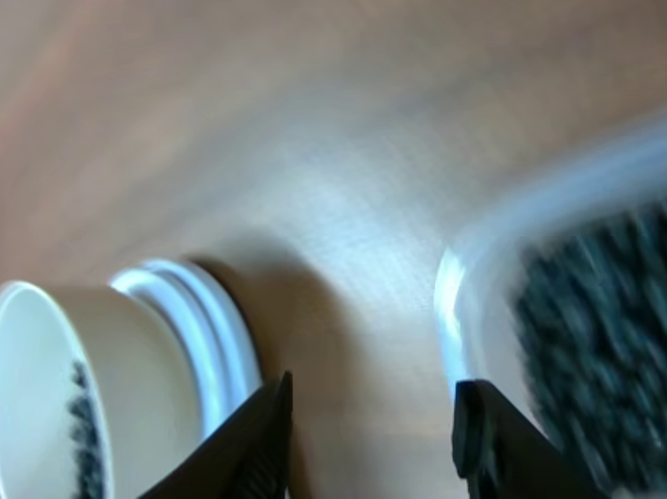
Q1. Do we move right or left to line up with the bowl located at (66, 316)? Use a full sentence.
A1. To reach the bowl located at (66, 316), the hand has to go left.

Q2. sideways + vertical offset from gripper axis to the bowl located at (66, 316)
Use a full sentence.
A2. To line the gripper up with the bowl located at (66, 316) in its own frame, it should move 155 millimetres to the left and 77 millimetres down.

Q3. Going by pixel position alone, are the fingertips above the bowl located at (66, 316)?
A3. No.

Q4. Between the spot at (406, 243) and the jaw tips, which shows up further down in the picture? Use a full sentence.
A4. The jaw tips are further down in the picture.

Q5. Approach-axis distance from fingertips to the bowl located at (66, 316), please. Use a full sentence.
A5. The bowl located at (66, 316) lies ahead of the gripper tips, along the gripper axis, by 132 millimetres.

